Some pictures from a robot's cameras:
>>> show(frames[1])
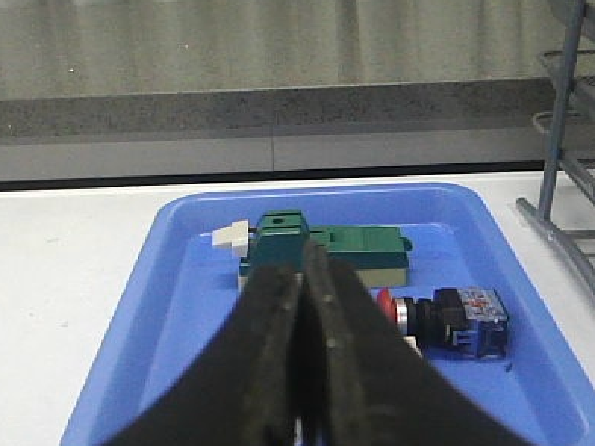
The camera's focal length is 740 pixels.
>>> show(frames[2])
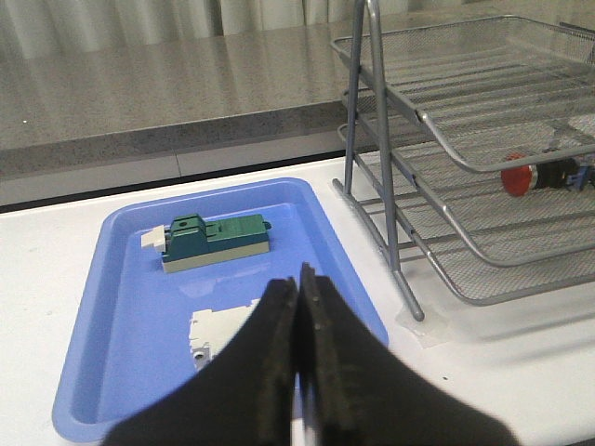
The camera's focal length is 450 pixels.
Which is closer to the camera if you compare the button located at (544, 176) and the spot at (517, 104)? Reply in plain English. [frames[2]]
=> The nearer to the camera, of the button located at (544, 176) and the spot at (517, 104), is the button located at (544, 176).
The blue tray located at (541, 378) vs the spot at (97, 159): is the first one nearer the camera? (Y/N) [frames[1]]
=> Y.
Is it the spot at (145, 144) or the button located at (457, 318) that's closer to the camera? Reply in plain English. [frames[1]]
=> When the spot at (145, 144) and the button located at (457, 318) are compared by distance to the camera, the closer is the button located at (457, 318).
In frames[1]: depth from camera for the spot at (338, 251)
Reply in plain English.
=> The range from the camera to the spot at (338, 251) is 52.8 cm.
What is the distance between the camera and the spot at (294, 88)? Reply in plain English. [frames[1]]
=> Relative to the camera, the spot at (294, 88) sits at a depth of 70.3 cm.
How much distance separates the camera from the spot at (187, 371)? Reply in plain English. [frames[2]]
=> Measured from the camera, the spot at (187, 371) is 39.4 cm away.
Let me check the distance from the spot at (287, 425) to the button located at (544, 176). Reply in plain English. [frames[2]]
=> The spot at (287, 425) and the button located at (544, 176) sit about 37.5 cm from each other.
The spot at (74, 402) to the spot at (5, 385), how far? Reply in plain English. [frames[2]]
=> The spot at (74, 402) and the spot at (5, 385) are 10.3 cm apart.
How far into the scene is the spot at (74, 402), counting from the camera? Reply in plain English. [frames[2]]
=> The spot at (74, 402) sits 34.8 cm from the camera.
